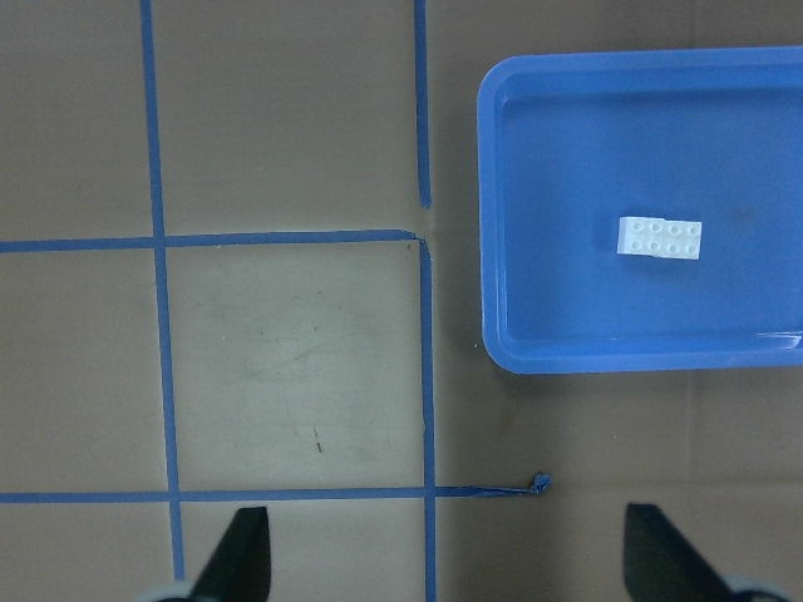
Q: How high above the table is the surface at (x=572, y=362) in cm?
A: 3.1
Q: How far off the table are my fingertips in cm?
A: 37.2
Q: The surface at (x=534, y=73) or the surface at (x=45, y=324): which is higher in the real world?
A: surface at (x=534, y=73)
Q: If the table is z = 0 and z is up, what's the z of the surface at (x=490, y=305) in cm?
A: 3.3
